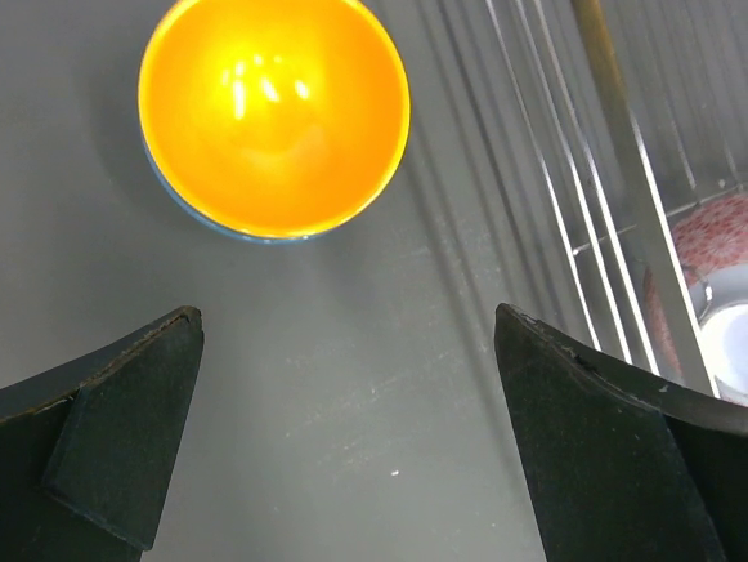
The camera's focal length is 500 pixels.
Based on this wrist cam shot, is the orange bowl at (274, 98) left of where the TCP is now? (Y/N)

Y

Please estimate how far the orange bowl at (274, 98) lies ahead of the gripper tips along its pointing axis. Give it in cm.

about 13.7cm

